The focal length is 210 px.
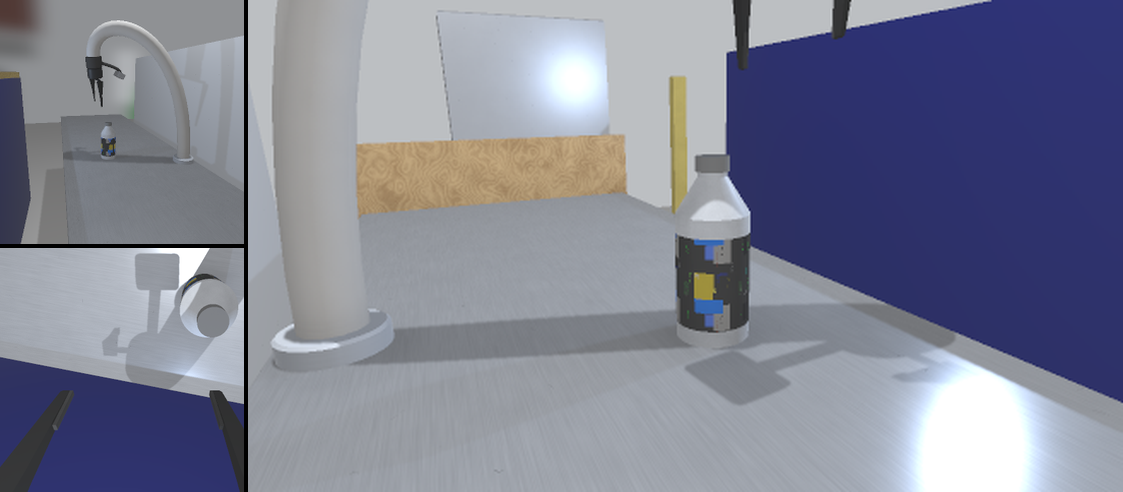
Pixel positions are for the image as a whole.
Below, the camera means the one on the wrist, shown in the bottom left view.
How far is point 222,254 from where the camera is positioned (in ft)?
0.909

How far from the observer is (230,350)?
344 mm

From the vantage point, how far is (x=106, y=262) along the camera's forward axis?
1.111ft

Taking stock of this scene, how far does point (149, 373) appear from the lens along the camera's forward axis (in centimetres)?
41.9

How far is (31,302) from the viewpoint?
0.417 meters

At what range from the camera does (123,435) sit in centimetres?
72.1

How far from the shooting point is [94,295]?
0.373m

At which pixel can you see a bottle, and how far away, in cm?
[210,314], 17.7 cm
